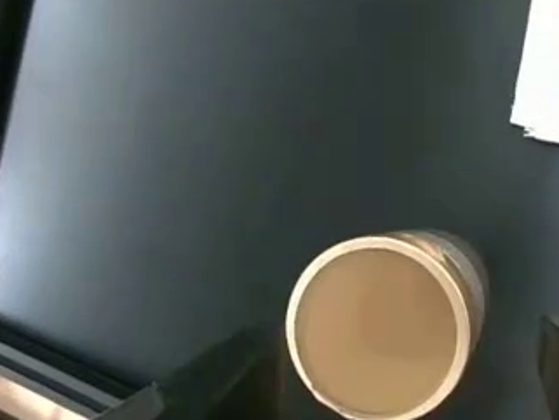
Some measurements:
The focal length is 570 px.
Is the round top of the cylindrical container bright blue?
No, the round top is tan with a paler rim.
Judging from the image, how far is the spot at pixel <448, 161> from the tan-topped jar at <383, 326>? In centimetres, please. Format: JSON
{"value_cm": 12}
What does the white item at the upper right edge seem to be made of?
Paper or thin fabric
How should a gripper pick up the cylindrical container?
Close the fingers gently around its sides and keep it level while lifting, in case it is open or its lid is loose.
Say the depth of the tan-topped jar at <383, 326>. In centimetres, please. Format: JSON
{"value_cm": 17}
